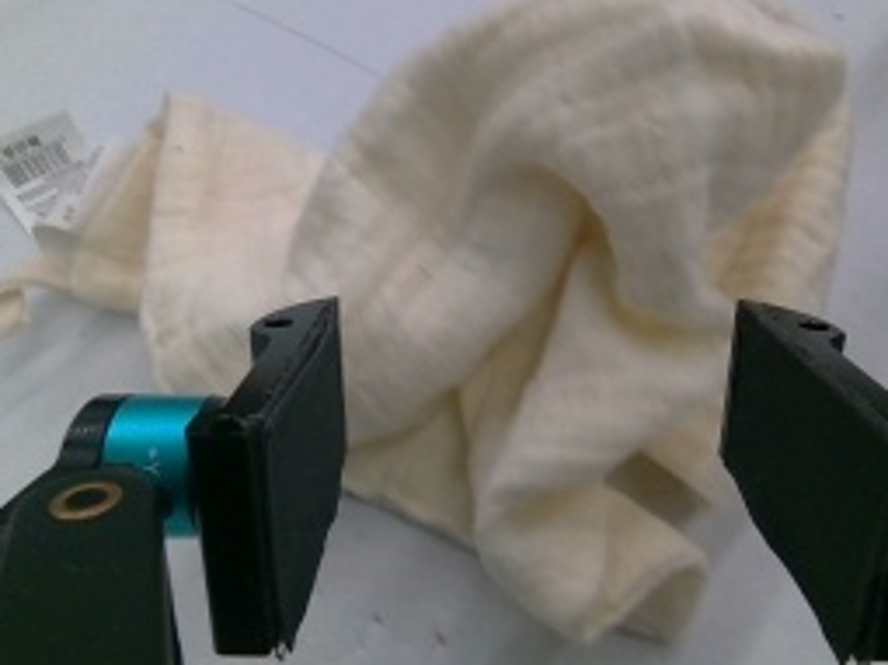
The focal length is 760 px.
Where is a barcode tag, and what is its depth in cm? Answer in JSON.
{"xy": [36, 158], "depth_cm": 24.0}
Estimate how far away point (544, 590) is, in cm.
14.5
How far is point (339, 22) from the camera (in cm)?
27.9
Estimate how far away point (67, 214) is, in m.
0.196
